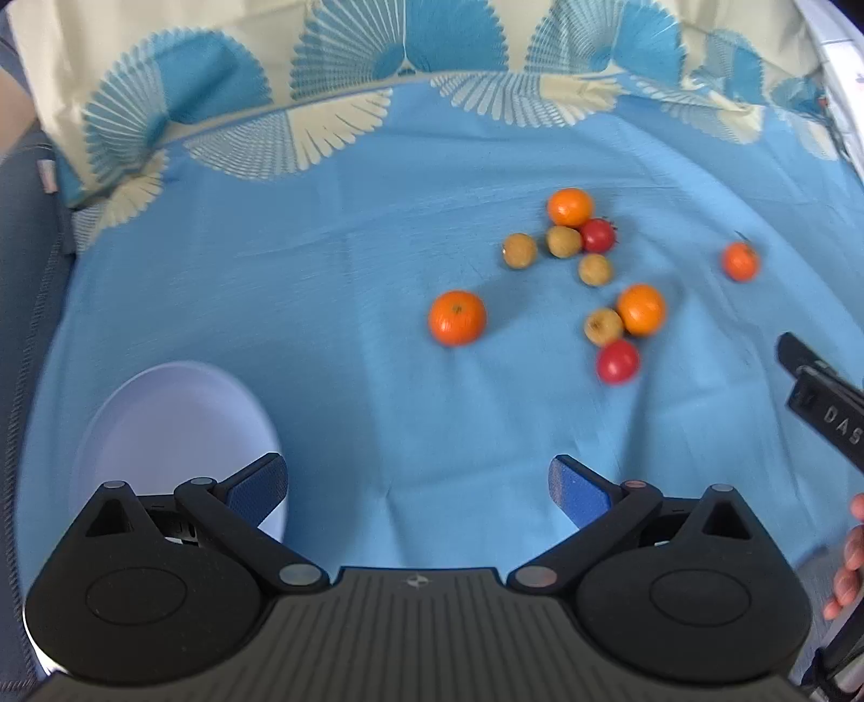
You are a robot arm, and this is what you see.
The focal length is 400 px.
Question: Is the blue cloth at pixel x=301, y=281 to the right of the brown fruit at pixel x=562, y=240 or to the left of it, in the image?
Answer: left

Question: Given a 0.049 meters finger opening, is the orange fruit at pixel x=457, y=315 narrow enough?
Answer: yes

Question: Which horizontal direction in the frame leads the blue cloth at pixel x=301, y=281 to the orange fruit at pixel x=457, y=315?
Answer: right

